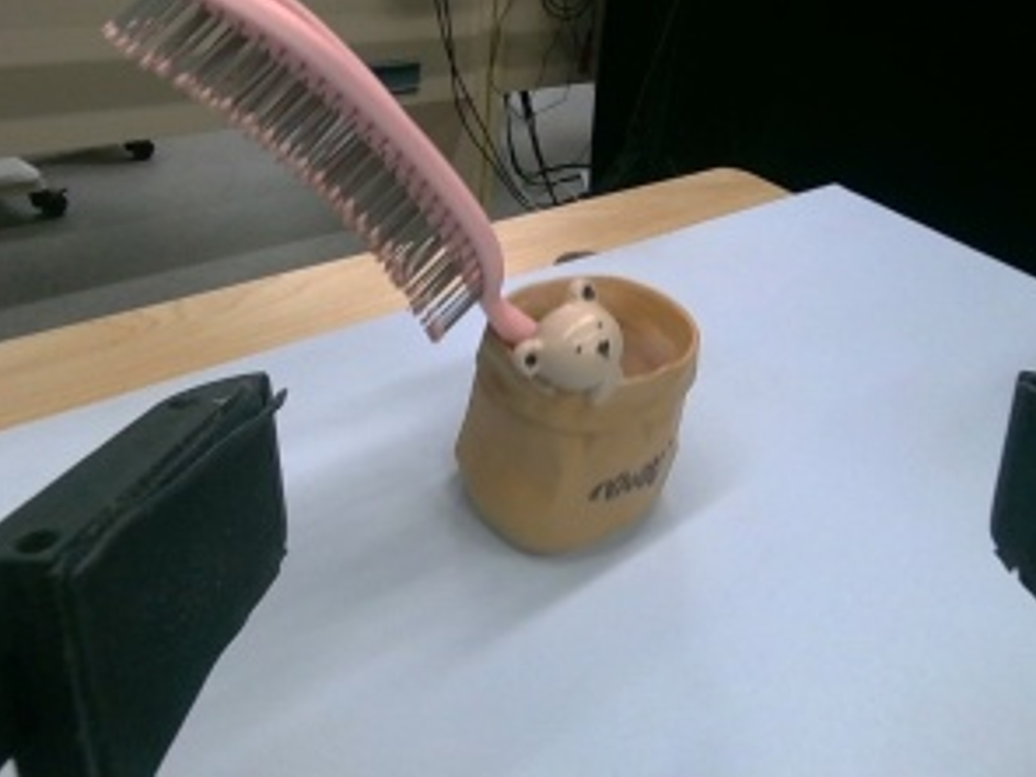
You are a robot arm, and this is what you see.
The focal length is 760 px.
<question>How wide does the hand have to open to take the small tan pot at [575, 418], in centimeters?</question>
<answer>7.6 centimeters</answer>
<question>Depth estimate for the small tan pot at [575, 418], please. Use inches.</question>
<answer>9.5 inches</answer>
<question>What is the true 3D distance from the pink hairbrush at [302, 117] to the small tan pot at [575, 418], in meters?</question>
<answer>0.119 meters</answer>
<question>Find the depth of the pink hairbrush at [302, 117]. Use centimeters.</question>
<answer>17.7 centimeters</answer>
